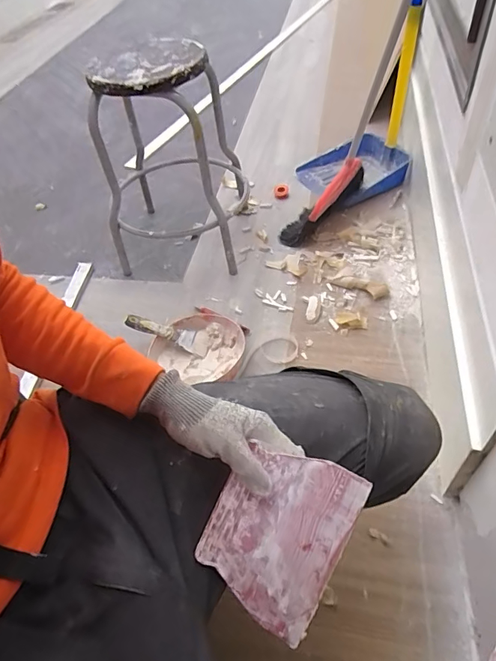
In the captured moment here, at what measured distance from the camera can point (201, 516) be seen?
481 millimetres

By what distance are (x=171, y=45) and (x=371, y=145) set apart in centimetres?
76.2

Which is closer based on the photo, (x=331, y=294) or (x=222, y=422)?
(x=222, y=422)

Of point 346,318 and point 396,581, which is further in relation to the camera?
point 346,318

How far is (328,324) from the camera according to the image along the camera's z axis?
1.062 m

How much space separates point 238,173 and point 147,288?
0.420 m

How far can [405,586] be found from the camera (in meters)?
0.694

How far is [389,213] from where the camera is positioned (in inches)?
52.62

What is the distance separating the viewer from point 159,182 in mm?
1622

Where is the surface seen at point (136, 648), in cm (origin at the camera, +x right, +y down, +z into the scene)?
(-9.7, 27.8, 39.4)

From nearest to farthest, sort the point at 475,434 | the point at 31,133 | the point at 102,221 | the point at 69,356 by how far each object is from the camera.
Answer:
the point at 69,356 < the point at 475,434 < the point at 102,221 < the point at 31,133

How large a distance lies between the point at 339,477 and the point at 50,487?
0.297 meters

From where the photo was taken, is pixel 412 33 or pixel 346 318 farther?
pixel 412 33

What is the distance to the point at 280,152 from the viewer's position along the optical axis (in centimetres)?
165.8

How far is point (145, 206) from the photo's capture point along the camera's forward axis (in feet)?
4.701

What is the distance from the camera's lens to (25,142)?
1.864 meters

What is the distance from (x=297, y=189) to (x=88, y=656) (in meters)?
1.323

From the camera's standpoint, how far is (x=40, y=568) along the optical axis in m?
0.418

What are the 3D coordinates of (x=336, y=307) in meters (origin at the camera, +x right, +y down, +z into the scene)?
(0.215, -0.056, 1.098)

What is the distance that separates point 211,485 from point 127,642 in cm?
15.7

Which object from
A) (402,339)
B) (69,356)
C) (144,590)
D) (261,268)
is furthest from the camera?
(261,268)

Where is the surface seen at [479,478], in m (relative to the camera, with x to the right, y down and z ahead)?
(0.336, 0.214, 0.651)

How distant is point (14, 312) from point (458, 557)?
735 millimetres
